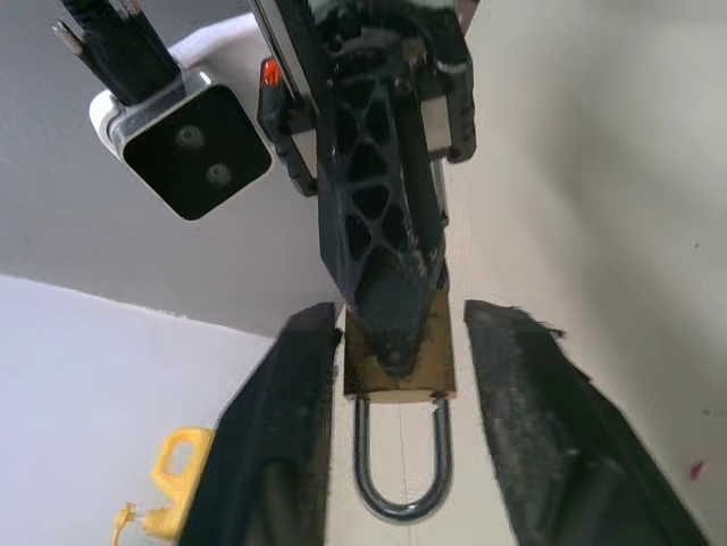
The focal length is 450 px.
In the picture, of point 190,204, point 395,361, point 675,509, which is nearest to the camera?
point 675,509

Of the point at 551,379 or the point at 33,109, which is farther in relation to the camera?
the point at 33,109

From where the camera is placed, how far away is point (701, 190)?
0.563ft

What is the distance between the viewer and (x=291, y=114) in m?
0.121

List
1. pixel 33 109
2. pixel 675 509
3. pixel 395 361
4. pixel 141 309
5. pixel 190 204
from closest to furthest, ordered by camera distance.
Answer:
pixel 675 509
pixel 395 361
pixel 190 204
pixel 33 109
pixel 141 309

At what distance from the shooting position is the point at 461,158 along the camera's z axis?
0.454ft

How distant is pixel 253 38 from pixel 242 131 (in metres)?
0.029

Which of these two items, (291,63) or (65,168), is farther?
(65,168)

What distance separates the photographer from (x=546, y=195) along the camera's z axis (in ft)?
0.886

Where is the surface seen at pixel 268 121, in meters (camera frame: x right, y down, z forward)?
(-0.027, -0.044, 0.125)

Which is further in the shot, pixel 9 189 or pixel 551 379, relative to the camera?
pixel 9 189

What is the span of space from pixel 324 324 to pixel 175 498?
52.3 cm

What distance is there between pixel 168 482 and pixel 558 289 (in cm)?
49.0

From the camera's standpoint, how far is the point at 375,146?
9.4cm

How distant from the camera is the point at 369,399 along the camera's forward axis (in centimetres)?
10.4

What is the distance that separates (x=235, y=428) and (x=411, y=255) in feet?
0.146

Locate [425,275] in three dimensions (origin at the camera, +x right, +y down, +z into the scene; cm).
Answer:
(1.2, 0.0, 9.0)

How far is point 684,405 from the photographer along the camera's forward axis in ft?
0.513

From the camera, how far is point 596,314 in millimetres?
209

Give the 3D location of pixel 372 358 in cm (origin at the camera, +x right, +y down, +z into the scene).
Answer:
(0.2, 1.7, 9.4)

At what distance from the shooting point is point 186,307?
2.638 feet

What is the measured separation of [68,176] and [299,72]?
655mm

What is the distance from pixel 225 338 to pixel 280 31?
0.787 meters
